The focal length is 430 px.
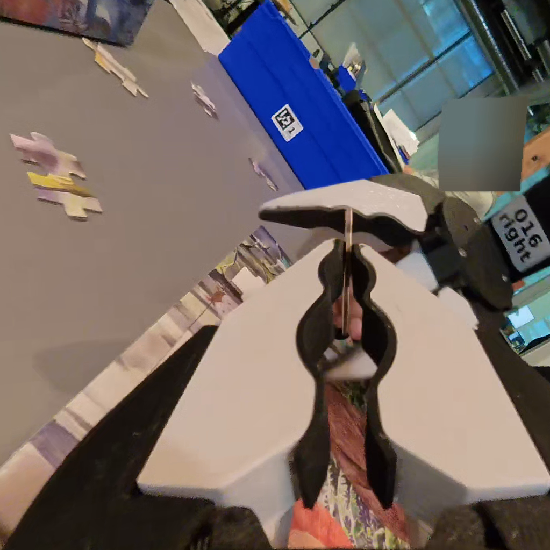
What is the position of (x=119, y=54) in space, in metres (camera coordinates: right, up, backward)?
(-0.111, 0.168, -0.367)

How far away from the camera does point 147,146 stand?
30.8cm

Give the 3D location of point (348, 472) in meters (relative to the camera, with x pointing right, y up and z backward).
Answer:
(0.048, -0.122, -0.259)

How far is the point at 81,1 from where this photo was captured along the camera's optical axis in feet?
0.99

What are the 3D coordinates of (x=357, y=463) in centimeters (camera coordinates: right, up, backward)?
(5.7, -12.4, -27.5)

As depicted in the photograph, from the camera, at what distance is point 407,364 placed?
82 millimetres

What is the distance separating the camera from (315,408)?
0.08m

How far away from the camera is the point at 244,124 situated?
0.55m

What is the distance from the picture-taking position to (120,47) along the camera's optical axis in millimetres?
376

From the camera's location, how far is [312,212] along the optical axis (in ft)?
0.59

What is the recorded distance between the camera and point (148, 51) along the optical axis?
0.42m

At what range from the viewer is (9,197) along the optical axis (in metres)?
0.19
